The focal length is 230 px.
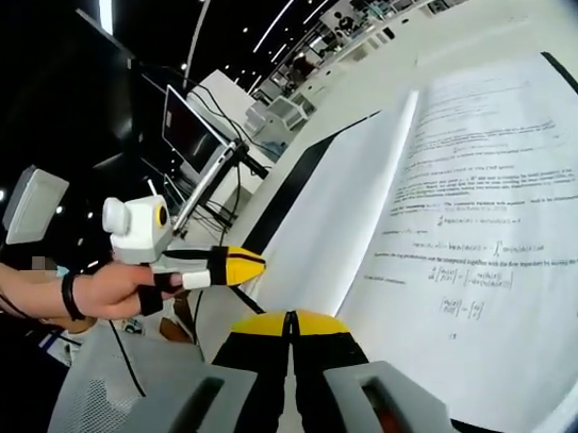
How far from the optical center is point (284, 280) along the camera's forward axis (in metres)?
0.209

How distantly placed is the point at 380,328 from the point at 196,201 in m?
0.481

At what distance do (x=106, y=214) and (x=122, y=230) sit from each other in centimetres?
2.5

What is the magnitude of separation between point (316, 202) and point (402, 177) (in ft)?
0.402

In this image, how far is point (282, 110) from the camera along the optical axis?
3.153 m

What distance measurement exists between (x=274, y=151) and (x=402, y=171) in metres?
4.079

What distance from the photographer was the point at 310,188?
1.019 ft

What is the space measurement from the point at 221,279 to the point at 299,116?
3227 millimetres

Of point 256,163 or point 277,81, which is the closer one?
point 256,163

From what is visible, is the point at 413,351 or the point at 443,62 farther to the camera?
the point at 443,62

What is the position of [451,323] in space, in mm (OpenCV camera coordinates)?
(70, 46, 69)

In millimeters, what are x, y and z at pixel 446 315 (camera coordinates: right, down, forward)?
(70, 44, 74)

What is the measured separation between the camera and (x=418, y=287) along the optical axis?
0.313 ft

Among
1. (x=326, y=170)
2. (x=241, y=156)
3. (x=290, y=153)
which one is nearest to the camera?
(x=326, y=170)

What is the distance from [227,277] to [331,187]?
15.8 centimetres

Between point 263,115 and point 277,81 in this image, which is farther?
point 277,81

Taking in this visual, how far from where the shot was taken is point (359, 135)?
0.949 feet

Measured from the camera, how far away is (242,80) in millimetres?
4845

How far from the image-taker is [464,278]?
0.077 metres

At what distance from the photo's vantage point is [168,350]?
246mm

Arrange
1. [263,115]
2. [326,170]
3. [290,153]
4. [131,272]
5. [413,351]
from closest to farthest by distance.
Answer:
[413,351], [131,272], [326,170], [290,153], [263,115]

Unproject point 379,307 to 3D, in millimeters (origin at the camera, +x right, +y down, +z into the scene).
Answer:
(49, 49, 107)

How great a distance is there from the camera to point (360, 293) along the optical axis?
0.412 ft
